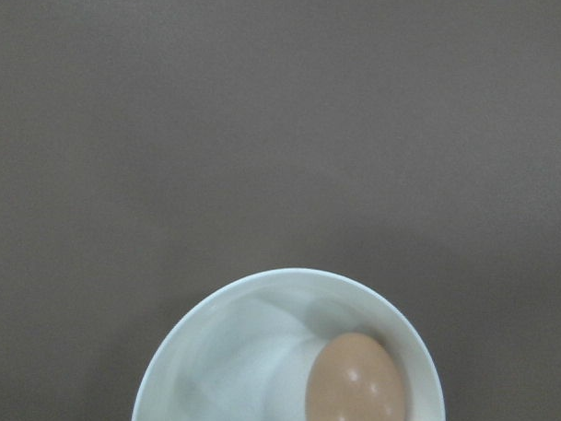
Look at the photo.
Tell me how far into the scene point (x=21, y=31) sits, measured from the camera.
=> approx. 20.8 cm
How far back from the lens is point (x=102, y=160)?
=> approx. 20.8 cm
Tell me the distance between point (x=312, y=259) and point (x=21, y=31).
=> approx. 18.3 cm
Depth estimate for point (x=64, y=45), please.
=> approx. 21.1 cm
From this vantage point, how far off is point (x=84, y=179)?
=> approx. 20.6 cm
Next, the distance between point (x=64, y=45) and point (x=473, y=374).
=> approx. 26.9 cm
